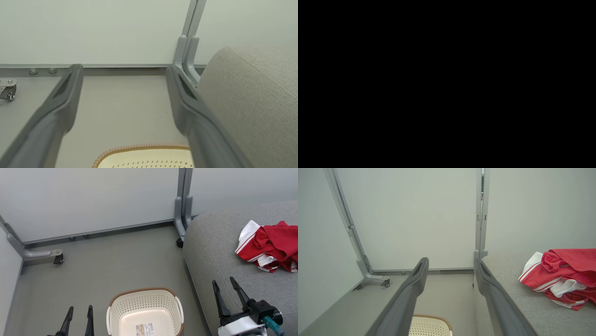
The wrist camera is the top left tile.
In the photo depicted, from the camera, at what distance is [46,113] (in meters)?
0.07

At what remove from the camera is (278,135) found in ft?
1.65

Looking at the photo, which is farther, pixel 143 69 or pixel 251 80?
pixel 143 69

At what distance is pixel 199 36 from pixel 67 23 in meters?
0.61

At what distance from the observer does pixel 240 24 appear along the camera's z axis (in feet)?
3.45

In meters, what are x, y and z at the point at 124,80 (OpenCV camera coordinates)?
(-0.118, -0.014, 0.994)

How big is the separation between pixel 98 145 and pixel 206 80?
1.369 ft

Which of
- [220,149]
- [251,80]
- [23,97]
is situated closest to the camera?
[220,149]

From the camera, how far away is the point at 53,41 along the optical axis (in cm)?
80.3

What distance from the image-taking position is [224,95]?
0.66 meters

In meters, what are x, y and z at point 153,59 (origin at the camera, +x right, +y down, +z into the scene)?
(0.023, -0.117, 1.015)

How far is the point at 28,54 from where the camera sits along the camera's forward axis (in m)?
0.80

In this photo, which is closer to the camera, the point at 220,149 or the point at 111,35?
the point at 220,149

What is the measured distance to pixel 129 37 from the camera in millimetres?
905

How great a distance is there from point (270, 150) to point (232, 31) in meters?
0.69

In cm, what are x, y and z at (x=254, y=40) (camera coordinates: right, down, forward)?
(53.8, -22.7, 113.1)

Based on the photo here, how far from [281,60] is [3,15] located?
909 mm

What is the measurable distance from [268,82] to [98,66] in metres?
0.65

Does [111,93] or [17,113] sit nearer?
[17,113]

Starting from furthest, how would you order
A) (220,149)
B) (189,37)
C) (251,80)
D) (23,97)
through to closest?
1. (189,37)
2. (23,97)
3. (251,80)
4. (220,149)

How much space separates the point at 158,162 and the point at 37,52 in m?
0.63

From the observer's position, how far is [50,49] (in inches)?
32.22

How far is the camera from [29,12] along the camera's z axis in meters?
0.71
